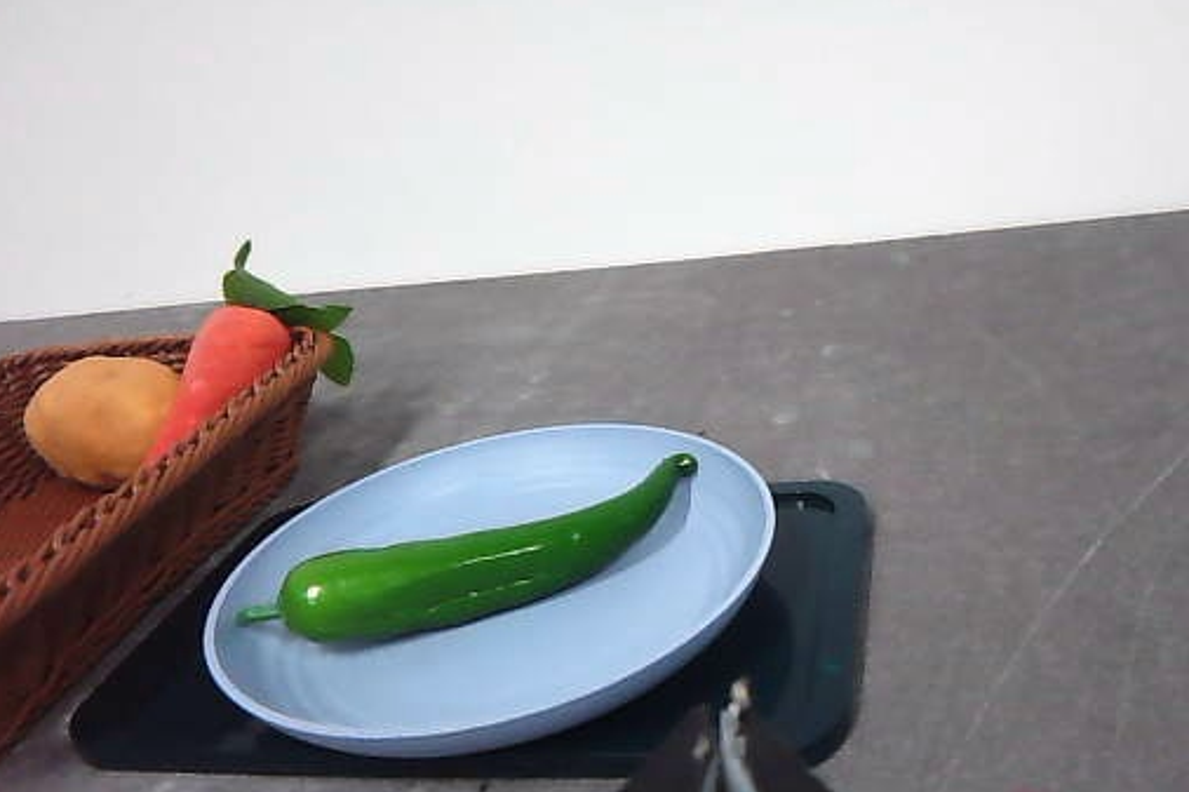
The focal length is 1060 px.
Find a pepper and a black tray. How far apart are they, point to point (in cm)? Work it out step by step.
Pepper: at (471, 567), depth: about 37.1 cm
Black tray: at (823, 616), depth: about 35.8 cm
Difference across the image: about 12.3 cm
Depth difference = 37.1 - 35.8 = 1.3 cm
Distance = sqrt(difference across the image^2 + depth difference^2) = sqrt(12.3^2 + 1.3^2) = 12.4 cm
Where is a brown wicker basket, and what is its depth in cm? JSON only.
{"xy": [45, 558], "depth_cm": 35.2}
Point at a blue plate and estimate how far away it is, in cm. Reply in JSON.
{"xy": [659, 616], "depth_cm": 37.0}
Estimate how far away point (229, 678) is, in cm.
33.5
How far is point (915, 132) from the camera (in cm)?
69.0
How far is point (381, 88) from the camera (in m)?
0.72
